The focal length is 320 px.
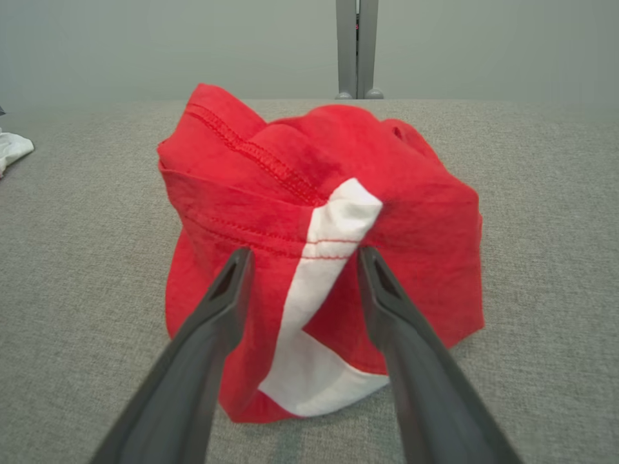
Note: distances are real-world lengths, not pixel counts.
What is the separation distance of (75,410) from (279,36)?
58.7 centimetres

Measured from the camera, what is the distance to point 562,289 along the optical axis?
0.174 metres

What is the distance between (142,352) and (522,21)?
25.70 inches

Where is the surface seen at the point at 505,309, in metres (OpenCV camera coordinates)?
(0.101, 0.040, 0.168)

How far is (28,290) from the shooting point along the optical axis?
0.195m

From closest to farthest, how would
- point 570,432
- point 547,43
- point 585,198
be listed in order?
point 570,432 → point 585,198 → point 547,43

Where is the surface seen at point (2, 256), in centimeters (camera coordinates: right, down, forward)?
(-22.7, 1.9, 21.7)

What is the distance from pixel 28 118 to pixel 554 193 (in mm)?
571

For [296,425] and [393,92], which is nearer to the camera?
[296,425]

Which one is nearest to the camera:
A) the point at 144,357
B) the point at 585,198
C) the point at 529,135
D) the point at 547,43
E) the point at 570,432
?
the point at 570,432

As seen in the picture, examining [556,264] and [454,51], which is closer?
[556,264]

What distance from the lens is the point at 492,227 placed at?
203 millimetres

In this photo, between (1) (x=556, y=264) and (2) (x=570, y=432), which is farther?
(1) (x=556, y=264)

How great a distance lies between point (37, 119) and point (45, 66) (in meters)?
0.386

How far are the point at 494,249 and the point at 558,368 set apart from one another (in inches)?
2.68

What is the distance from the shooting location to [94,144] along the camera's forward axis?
1.026 feet

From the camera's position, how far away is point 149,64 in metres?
0.599

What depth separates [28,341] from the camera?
17.2 cm

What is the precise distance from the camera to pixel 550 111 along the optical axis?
30.0cm

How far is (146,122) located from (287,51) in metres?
0.333

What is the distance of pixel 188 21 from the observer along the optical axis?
1.769 feet

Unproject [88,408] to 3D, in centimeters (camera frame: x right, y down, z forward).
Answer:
(-11.0, 8.8, 14.9)

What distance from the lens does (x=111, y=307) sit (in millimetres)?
182
